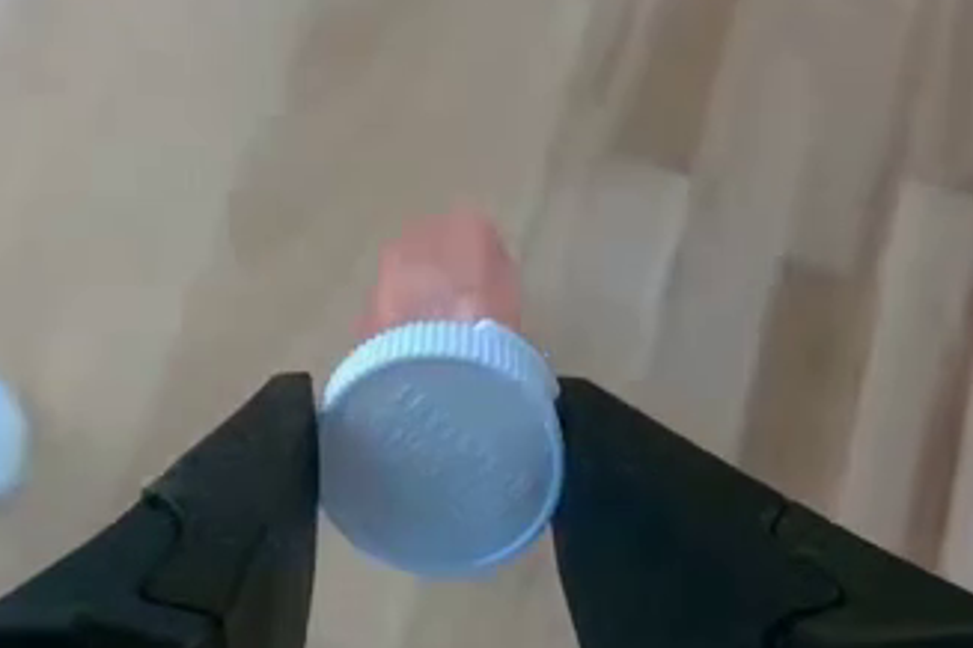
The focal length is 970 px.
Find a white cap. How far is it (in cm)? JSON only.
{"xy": [444, 447], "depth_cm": 9.5}
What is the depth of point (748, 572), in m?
0.065
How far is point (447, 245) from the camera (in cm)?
15.8
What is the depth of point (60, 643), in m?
0.035
